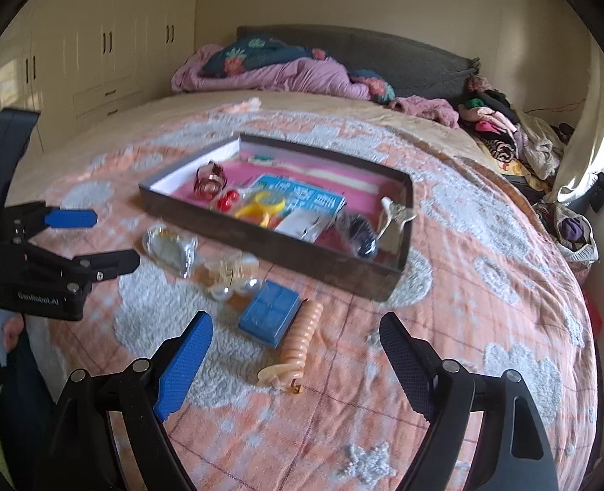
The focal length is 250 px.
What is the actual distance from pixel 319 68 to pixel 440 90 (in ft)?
3.232

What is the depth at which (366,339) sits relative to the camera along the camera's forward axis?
0.571 feet

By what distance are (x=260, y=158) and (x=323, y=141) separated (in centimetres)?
17.1

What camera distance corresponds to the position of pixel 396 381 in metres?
0.146

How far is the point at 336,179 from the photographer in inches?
14.19

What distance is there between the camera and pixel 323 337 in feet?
0.578

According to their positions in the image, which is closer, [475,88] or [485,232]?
[485,232]

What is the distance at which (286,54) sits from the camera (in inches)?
48.01

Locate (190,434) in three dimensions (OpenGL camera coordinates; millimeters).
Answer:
(-71, -121, -110)

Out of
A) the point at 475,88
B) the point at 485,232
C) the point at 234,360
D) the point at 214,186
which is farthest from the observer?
the point at 475,88

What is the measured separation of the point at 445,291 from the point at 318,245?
0.444ft

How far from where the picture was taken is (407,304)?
7.71 inches

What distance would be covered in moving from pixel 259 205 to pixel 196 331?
0.184 meters

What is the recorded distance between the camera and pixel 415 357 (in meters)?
0.078

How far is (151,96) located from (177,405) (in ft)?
9.257

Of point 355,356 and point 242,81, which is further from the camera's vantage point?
point 242,81

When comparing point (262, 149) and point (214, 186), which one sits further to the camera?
point (262, 149)

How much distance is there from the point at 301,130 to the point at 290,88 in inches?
39.57

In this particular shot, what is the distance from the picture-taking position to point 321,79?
122.4 cm

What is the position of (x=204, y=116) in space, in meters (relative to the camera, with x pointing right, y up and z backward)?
(-0.289, 0.390, -0.622)

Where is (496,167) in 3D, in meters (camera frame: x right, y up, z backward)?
(1.169, 0.474, -1.070)

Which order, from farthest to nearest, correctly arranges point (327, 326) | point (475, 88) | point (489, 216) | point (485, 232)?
point (475, 88) > point (489, 216) > point (485, 232) > point (327, 326)

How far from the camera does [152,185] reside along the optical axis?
10.37 inches
